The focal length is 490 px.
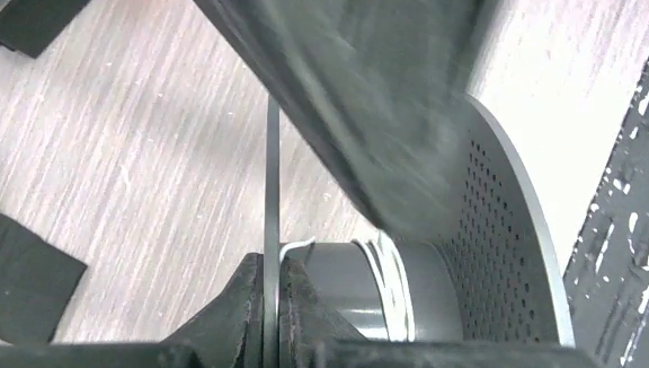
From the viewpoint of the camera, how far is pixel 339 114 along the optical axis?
0.082 metres

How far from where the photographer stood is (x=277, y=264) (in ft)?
0.390

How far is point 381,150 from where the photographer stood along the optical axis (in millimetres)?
86

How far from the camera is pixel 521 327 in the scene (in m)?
0.123

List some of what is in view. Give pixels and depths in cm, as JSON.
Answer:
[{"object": "black spool", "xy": [505, 236], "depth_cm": 13.4}]

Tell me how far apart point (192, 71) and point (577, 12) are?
0.333 m

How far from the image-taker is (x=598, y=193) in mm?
404

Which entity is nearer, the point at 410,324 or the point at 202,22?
the point at 410,324

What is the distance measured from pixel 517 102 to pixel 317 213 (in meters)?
0.189

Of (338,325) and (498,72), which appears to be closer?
(338,325)

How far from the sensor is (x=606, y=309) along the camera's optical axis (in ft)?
1.281

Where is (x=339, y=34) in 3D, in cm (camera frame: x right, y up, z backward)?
(0.2, 2.4, -7.9)

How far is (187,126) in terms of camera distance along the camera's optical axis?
0.439m

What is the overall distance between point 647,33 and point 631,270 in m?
0.191

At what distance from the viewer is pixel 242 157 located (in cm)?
43.1

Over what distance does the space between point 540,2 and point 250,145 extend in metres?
0.272

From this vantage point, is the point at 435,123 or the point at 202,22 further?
the point at 202,22

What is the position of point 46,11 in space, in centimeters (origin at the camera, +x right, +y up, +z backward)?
(-25.6, 15.9, -43.0)
